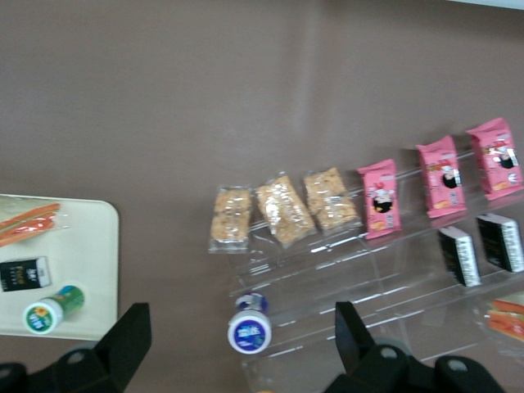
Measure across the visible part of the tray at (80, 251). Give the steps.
True size ~ 26.8 cm
Edges: (58, 337), (60, 198)
Apparent size = sqrt((60 - 58)**2 + (337 - 198)**2) = 139 px
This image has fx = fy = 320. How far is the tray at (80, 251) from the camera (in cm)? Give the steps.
Depth = focal length * true size / apparent size = 320 * 26.8 / 139 = 61.7 cm
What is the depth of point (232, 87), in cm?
55.5
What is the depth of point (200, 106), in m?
0.558
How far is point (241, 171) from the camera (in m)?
0.568
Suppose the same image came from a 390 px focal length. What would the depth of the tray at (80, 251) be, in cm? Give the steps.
Depth = focal length * true size / apparent size = 390 * 26.8 / 139 = 75.2 cm
